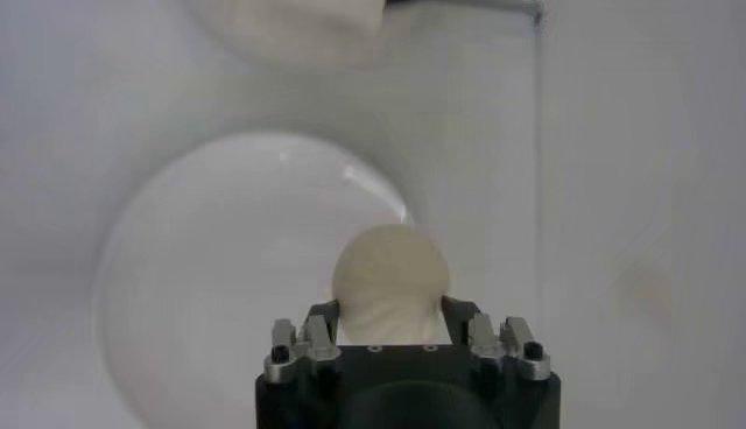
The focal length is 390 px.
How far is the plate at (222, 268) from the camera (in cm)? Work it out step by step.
Physical span ~ 28.7 cm
Edge pixels: (129, 400), (321, 141)
Apparent span = sqrt((321 - 129)**2 + (400 - 141)**2) = 322 px
Depth = focal length * physical span / apparent span = 390 * 28.7 / 322 = 34.8 cm
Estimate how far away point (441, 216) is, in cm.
46.7
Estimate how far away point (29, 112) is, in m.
0.322
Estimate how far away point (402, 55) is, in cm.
45.4
